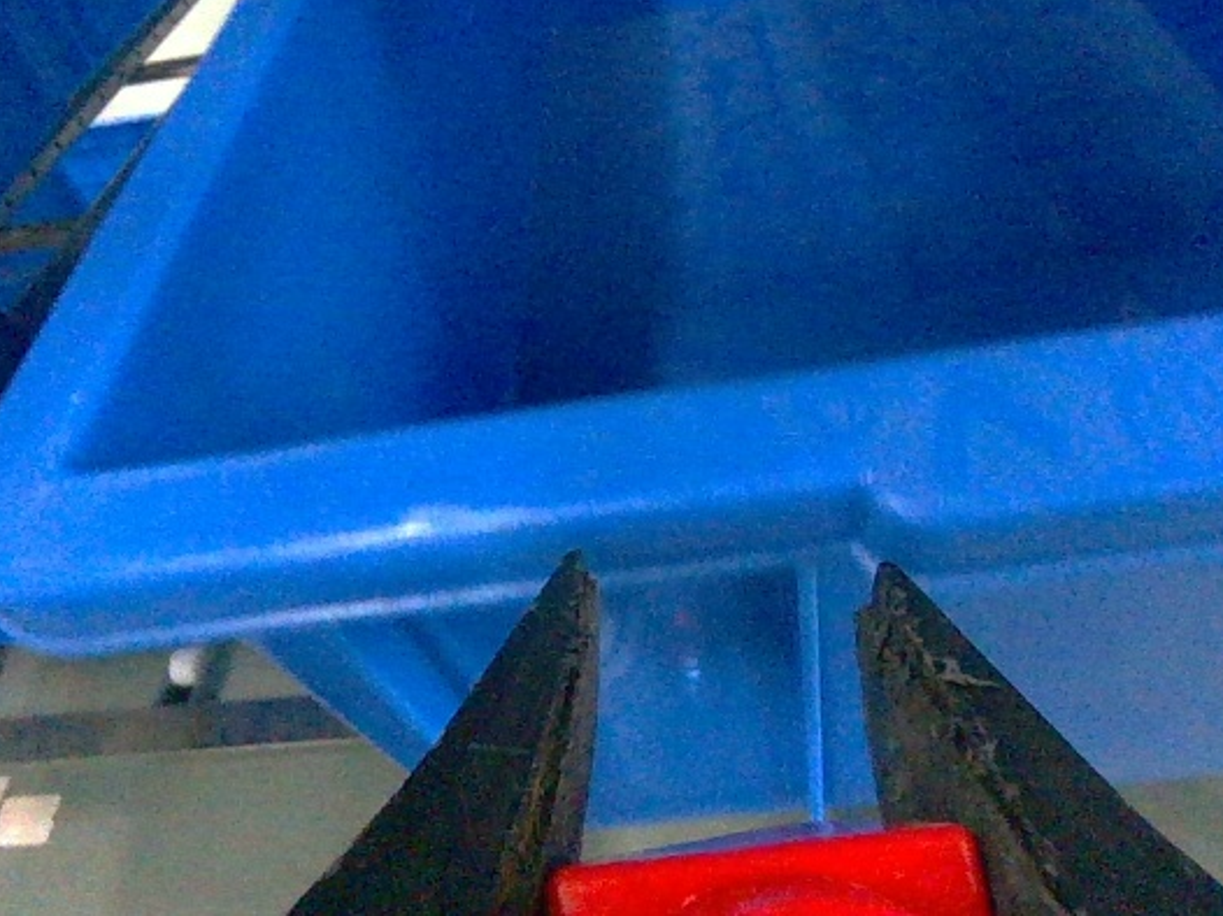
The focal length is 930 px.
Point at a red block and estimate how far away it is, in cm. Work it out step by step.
Position in the image: (766, 872)
Edges: (561, 869), (982, 869)
Size in pixels = 982 - 561 = 421 px
True size ≈ 3.2 cm
Depth = focal length × true size / size in pixels = 930 × 3.2 / 421 = 7.1 cm
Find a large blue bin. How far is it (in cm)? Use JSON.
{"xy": [580, 475], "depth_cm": 11.1}
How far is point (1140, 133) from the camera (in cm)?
39.9
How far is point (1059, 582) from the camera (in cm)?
12.9
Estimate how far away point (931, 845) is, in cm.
6.8
